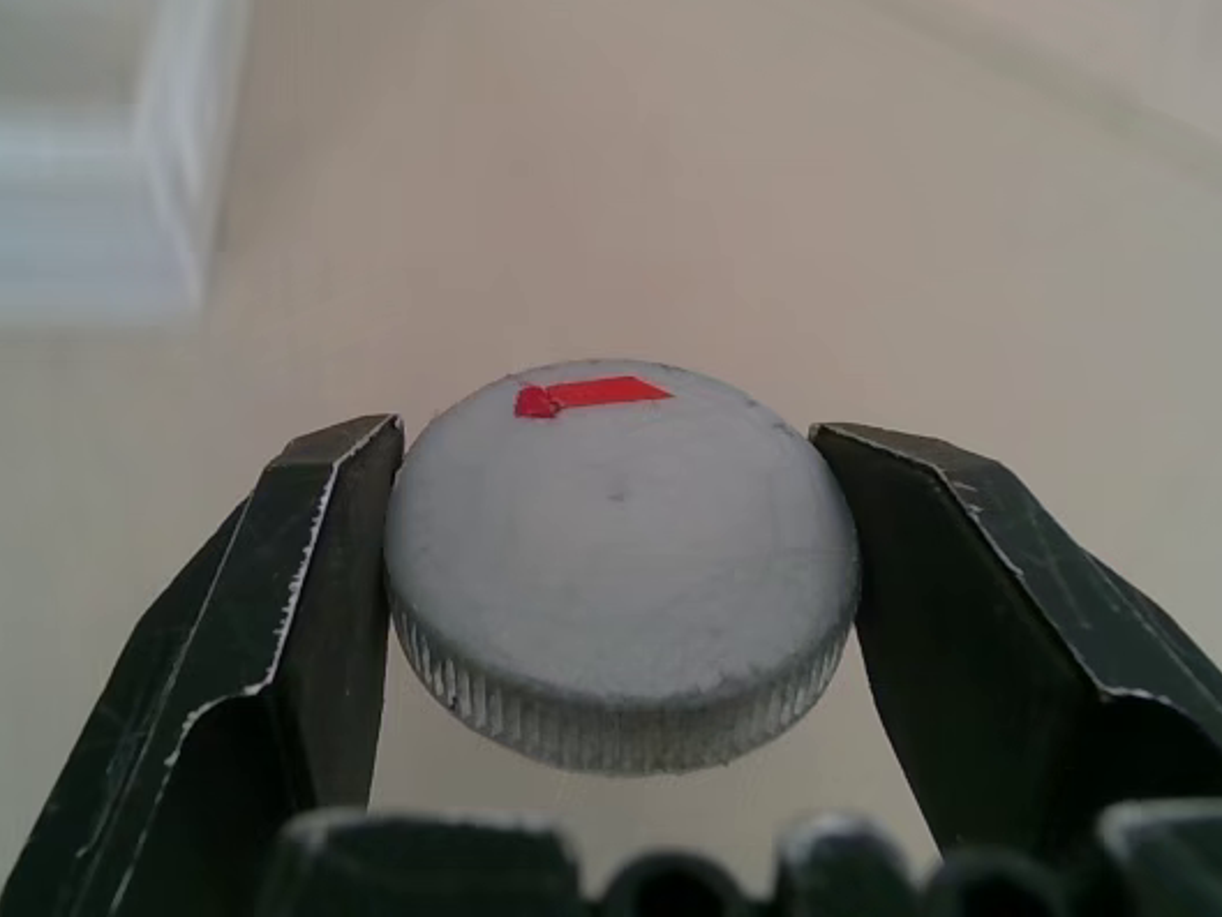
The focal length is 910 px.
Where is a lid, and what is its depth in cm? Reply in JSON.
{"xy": [620, 557], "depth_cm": 8.0}
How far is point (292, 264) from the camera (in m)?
0.17
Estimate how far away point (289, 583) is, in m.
0.07
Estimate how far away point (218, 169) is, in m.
0.18
